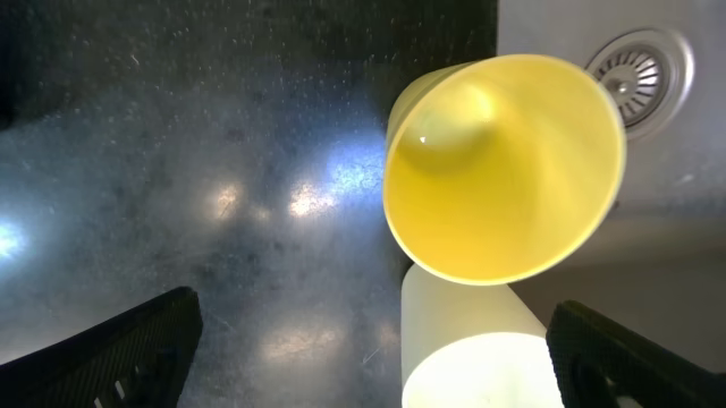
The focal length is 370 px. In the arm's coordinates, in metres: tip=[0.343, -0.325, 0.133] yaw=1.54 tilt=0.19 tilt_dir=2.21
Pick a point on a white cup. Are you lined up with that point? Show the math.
White cup: at (471, 351)
Where the gripper would land: (338, 202)
Gap right in the image ≈ 0.048 m
Gap up in the image ≈ -0.038 m
Image right, in the arm's axes = (cos(yaw), sin(yaw)) = (cos(1.54), sin(1.54)) = (0.031, 1.000)
Image up, in the arm's axes = (-sin(yaw), cos(yaw)) = (-1.000, 0.031)
Move = gap right * image right + gap up * image up = 0.048 * (0.031, 1.000) + (-0.038) * (-1.000, 0.031) = (0.039, 0.047) m
New position = tip + move = (0.343, -0.325) + (0.039, 0.047) = (0.382, -0.278) m
Length of the move = sqrt(0.039^2 + 0.047^2) = 0.061 m
Lined up (within 0.02 m)? 0.061 >= 0.02, so no
